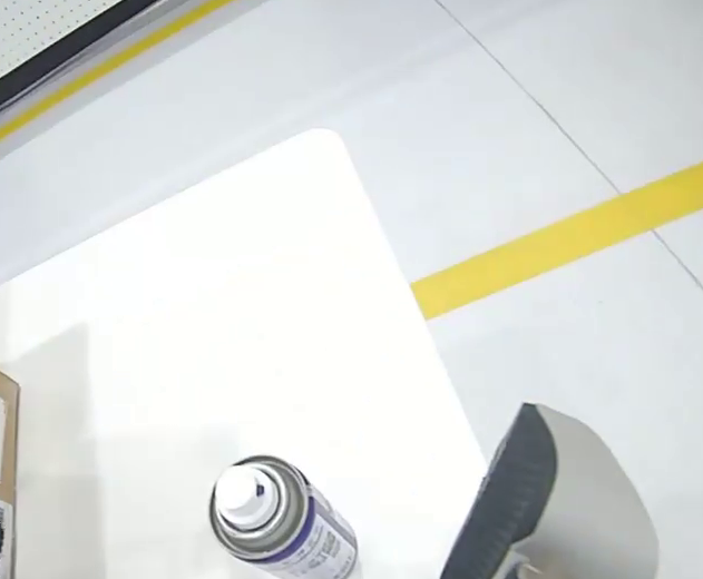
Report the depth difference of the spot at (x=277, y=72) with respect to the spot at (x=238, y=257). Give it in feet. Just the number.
4.4
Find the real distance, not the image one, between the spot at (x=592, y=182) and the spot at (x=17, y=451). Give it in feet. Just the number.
3.9
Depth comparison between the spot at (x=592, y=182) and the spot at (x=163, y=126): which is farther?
spot at (x=163, y=126)
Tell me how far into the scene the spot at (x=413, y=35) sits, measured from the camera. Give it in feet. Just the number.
5.5
